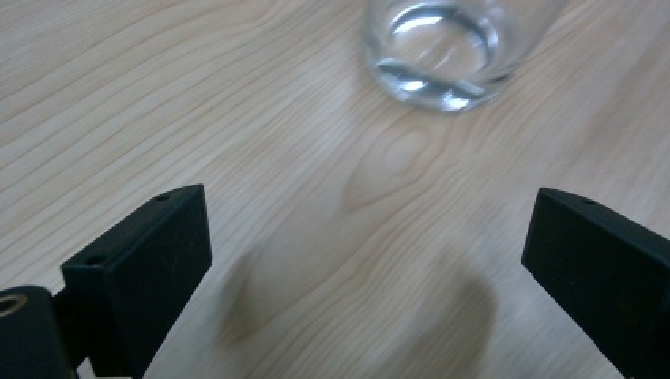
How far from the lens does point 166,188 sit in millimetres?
121

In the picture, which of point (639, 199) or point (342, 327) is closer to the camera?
point (342, 327)

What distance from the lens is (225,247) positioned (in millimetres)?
112

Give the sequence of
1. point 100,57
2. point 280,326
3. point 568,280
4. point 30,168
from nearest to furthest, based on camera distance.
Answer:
1. point 568,280
2. point 280,326
3. point 30,168
4. point 100,57

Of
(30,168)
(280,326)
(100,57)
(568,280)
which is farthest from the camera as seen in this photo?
(100,57)

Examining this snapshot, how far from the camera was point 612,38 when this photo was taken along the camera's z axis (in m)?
0.160

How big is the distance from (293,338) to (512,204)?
8.8 centimetres

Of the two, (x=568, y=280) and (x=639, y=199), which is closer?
(x=568, y=280)

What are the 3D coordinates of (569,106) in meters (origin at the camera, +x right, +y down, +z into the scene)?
(0.098, -0.035, 0.142)

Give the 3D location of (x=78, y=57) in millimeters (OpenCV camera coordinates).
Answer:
(-111, -57, 147)

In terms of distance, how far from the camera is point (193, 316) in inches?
4.05

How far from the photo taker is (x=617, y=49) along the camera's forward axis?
6.20 inches

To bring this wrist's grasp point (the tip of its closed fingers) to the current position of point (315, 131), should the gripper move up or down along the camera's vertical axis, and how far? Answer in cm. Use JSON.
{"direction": "up", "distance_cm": 3.0}

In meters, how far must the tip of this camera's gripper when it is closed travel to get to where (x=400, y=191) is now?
0.018

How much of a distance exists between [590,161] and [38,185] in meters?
0.203

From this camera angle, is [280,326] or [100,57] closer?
[280,326]

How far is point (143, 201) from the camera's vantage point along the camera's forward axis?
0.389 feet

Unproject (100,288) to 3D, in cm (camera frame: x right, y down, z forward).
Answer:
(-4.0, 1.7, 5.7)

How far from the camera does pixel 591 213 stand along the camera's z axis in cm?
7.5

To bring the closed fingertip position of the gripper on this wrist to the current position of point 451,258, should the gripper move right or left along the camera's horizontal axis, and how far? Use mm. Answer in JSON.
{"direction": "right", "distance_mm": 29}

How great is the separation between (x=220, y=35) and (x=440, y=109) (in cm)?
10.3

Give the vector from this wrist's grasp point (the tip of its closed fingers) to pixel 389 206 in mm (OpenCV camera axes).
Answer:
(9, -2, 7)

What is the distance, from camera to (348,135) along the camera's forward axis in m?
0.133

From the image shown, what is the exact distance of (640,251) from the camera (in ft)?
0.207

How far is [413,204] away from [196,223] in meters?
0.072

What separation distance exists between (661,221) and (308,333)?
0.423 feet

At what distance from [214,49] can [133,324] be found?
12.5cm
